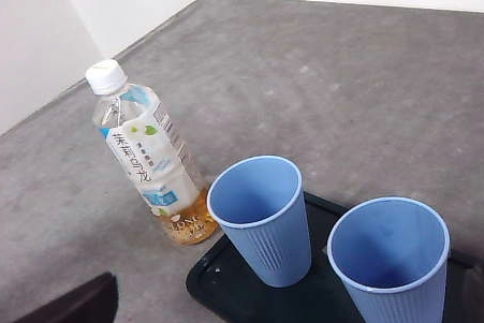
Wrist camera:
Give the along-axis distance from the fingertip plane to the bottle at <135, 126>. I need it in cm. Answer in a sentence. Moving straight along its axis, the tool tip reaches the level of the bottle at <135, 126> after 29.3 centimetres.
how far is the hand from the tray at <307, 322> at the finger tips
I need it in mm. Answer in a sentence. The distance separating the tray at <307, 322> from the fingertips is 314 millimetres.
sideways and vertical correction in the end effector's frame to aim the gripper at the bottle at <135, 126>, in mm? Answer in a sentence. It's 132 millimetres to the left and 42 millimetres down in the gripper's frame.
